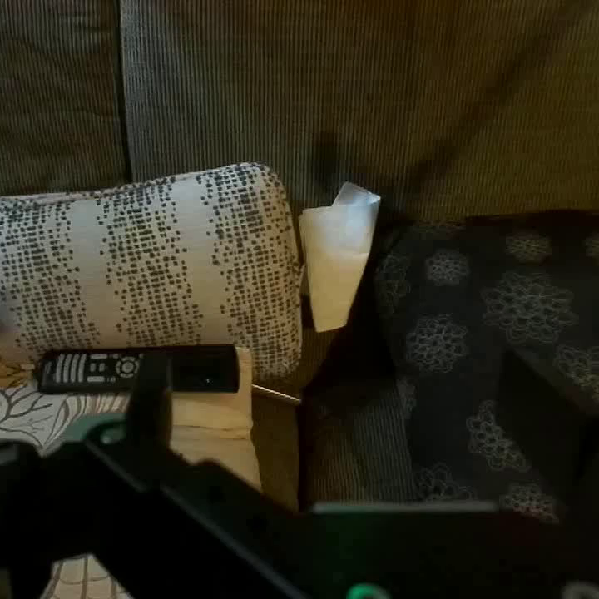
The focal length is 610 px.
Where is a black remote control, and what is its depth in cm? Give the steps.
Pixel: (73, 371)
Endpoints: (35, 368), (239, 368)
Size in the image = 239 − 35 = 204 px
Actual size ≈ 23.5 cm
Depth = focal length × actual size ÷ size in the image = 610 × 23.5 ÷ 204 = 70.3 cm
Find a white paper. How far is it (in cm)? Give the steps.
Pixel: (336, 225)
Endpoints: (315, 328), (345, 183)
Size in the image = √((345 − 315)² + (328 − 183)²) = 148 px
Actual size ≈ 19.6 cm
Depth = focal length × actual size ÷ size in the image = 610 × 19.6 ÷ 148 = 80.8 cm
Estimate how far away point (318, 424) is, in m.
0.856
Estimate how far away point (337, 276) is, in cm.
79.7
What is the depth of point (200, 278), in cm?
68.2
